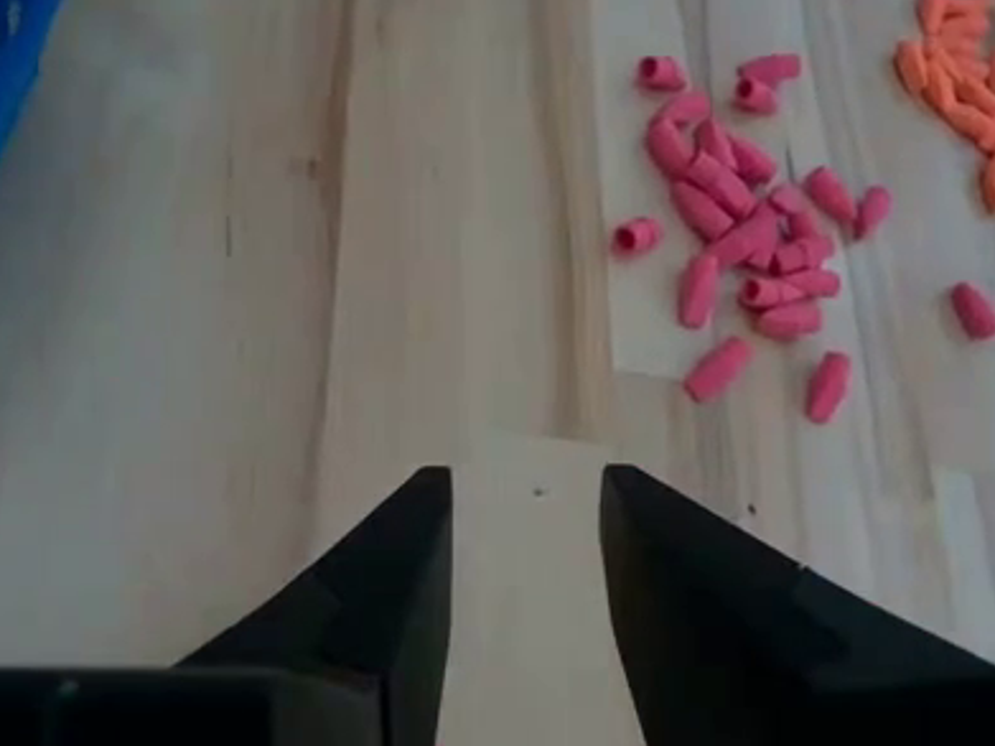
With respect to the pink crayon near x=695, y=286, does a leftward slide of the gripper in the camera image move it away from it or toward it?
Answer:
away from it
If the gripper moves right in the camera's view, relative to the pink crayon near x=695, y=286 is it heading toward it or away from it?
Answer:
toward it
